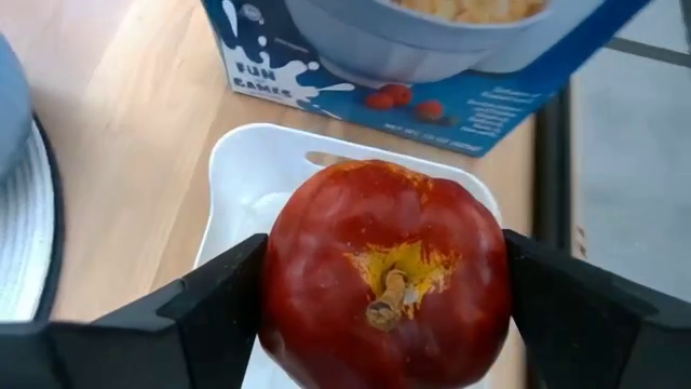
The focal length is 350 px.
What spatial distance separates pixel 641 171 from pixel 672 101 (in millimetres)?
368

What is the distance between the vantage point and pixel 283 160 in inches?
7.49

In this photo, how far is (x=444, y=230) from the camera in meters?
0.08

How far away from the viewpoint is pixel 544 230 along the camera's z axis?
239 millimetres

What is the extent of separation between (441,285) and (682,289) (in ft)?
4.93

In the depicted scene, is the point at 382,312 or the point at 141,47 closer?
the point at 382,312

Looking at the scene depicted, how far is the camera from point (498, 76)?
0.18 metres

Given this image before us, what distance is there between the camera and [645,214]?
3.855ft

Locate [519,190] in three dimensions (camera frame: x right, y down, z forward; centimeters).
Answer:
(12.6, -0.1, 25.0)

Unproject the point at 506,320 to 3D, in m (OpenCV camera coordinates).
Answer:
(0.041, 0.032, 0.087)

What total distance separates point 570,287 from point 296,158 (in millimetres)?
140

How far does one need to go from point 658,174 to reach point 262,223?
5.054 feet

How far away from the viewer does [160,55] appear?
0.847 ft

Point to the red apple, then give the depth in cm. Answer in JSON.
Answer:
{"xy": [385, 291], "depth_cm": 7.7}

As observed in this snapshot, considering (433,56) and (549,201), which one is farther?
(549,201)

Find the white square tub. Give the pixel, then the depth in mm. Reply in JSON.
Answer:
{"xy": [247, 172], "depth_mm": 195}

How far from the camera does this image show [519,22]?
14.2 centimetres

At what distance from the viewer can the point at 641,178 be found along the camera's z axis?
1.22 meters

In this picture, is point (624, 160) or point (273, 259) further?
point (624, 160)
